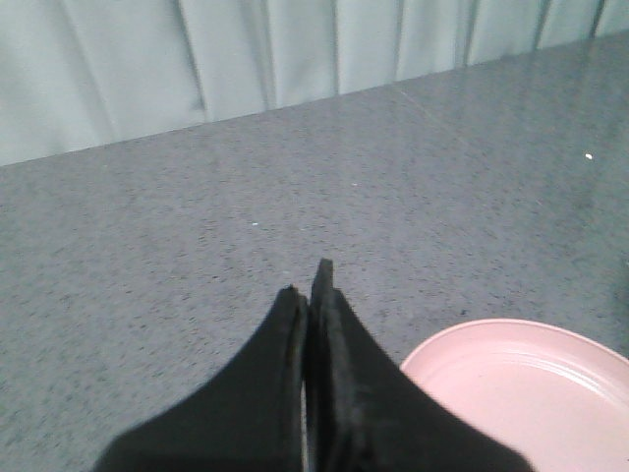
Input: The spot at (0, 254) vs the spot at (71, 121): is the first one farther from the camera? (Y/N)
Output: N
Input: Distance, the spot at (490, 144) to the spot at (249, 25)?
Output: 12.6 inches
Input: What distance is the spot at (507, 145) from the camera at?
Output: 22.7 inches
